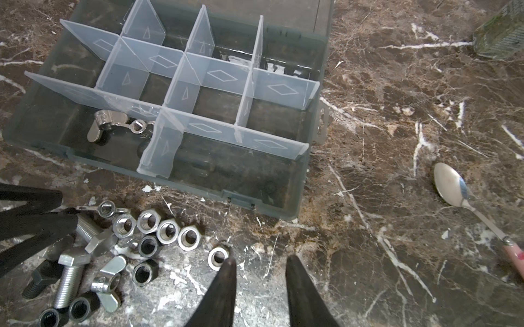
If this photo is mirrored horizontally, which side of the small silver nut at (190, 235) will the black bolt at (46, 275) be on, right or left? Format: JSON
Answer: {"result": "right"}
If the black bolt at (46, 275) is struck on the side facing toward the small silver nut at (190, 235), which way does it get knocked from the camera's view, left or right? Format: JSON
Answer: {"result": "left"}
